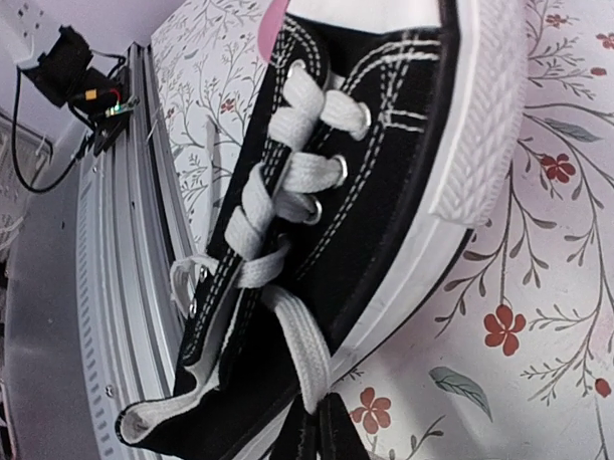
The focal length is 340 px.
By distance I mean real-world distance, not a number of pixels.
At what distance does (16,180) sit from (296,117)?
80.1cm

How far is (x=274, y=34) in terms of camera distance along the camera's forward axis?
22.8 cm

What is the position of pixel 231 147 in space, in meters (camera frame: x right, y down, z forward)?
(-0.053, -0.059, 0.235)

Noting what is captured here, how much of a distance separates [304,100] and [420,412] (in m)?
0.120

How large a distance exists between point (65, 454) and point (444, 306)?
370 mm

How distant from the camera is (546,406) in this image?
0.305ft

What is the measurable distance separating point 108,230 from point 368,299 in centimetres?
30.3

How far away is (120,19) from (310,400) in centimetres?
70.7

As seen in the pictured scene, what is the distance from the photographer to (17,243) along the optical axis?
544 millimetres

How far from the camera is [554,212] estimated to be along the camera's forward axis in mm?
115

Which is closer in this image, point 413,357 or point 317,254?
point 317,254

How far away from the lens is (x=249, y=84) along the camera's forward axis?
0.832 feet

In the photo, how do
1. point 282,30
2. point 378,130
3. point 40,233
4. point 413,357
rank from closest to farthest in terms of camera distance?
point 378,130, point 282,30, point 413,357, point 40,233

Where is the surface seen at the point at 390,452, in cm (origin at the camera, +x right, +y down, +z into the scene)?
(3.4, 9.1, 11.7)

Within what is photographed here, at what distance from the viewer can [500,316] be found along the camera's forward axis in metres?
0.115

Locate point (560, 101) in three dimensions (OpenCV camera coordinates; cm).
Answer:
(12.1, -6.2, 12.6)

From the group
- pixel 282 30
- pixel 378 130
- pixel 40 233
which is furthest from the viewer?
pixel 40 233

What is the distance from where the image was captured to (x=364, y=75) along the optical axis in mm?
78

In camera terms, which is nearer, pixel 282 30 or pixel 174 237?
pixel 282 30

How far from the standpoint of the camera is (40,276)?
382 mm

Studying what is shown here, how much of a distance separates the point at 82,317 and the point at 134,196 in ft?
0.419

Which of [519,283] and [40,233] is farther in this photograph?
[40,233]

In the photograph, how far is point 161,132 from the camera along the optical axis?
1.006 ft
